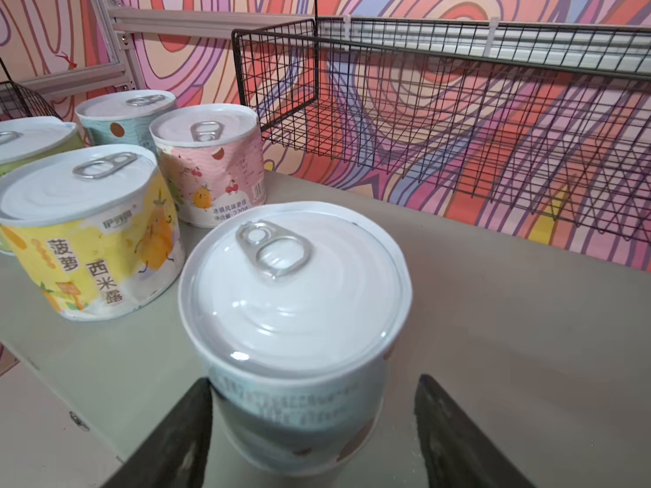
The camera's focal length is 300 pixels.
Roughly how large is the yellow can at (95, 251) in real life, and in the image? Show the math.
Physical size ≈ 9.4 cm
Opposite edges: (57, 154), (121, 315)
Size in pixels = √((121 - 57)² + (315 - 154)²) = 173 px
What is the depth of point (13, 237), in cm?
13.2
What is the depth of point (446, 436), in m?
0.073
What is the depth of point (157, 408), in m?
0.126
